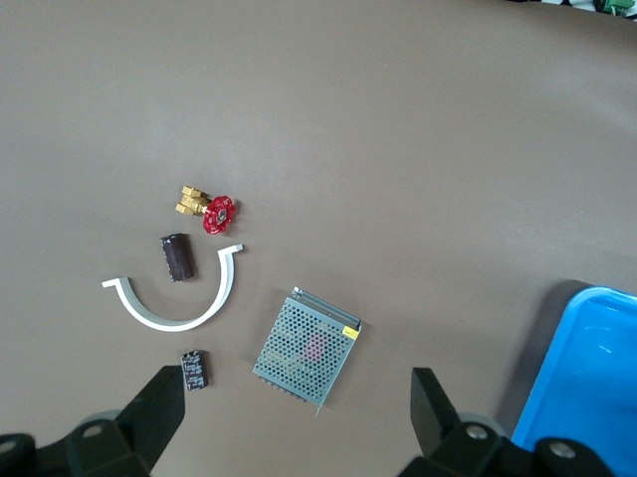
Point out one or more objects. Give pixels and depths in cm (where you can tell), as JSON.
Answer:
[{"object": "mesh box", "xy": [307, 349]}, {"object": "capacitor", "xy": [179, 256], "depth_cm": 50.3}, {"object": "valve", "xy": [206, 209], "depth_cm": 47.0}]

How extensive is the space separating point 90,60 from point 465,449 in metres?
0.63

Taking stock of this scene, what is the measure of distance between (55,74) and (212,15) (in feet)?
0.78

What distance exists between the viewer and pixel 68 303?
21.80 inches

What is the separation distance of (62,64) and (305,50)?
33.7 centimetres

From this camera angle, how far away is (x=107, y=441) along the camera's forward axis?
0.10m

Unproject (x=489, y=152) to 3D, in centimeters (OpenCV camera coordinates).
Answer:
(20.6, -11.1, 47.2)

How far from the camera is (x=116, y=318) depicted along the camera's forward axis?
54.7 centimetres

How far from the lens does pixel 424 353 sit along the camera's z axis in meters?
0.50

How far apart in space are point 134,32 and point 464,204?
48.8 cm

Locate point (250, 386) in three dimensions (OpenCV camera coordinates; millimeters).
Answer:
(-99, 199, 532)

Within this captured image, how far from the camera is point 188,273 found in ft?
1.67

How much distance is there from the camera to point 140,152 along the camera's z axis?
0.52m

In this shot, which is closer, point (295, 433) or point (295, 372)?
point (295, 372)

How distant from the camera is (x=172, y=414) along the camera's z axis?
0.464ft

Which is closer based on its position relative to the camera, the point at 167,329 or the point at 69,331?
the point at 167,329

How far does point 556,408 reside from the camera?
19.06 inches

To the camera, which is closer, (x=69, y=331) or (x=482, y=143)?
(x=482, y=143)
